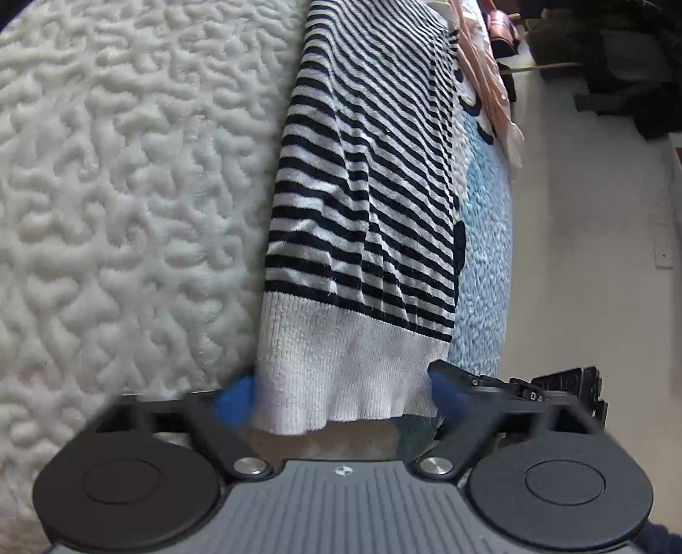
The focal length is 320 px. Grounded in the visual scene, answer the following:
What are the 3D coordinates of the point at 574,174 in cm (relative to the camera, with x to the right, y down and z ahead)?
(91.9, -48.8, 94.1)

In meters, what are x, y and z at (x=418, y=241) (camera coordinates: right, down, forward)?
(0.059, -0.043, 0.239)

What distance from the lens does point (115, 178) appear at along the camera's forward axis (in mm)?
93

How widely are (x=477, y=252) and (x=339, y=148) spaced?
0.26 metres

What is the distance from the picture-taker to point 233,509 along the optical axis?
0.155 ft

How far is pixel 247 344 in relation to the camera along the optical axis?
0.476ft

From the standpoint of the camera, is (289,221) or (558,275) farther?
(558,275)

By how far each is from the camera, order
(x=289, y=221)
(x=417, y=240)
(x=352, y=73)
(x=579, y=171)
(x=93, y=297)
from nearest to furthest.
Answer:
(x=93, y=297) → (x=289, y=221) → (x=352, y=73) → (x=417, y=240) → (x=579, y=171)

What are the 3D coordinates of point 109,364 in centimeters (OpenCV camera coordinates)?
(-9.0, 2.6, 9.6)

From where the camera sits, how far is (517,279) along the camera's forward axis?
109.7cm

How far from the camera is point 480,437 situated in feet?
0.23

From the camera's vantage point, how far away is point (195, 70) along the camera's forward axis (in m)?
0.11

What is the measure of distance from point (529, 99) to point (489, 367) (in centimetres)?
135.0

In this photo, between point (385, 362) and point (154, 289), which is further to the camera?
point (385, 362)

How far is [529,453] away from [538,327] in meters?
1.17

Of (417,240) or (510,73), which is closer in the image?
(417,240)

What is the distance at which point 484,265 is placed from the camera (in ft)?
1.25

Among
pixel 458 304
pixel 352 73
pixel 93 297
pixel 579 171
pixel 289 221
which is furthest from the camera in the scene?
pixel 579 171

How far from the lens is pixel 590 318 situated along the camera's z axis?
0.86 metres

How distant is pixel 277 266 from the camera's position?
5.64 inches

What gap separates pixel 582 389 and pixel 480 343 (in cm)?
16.1

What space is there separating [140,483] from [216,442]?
0.93 inches

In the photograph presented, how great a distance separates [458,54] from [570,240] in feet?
3.05
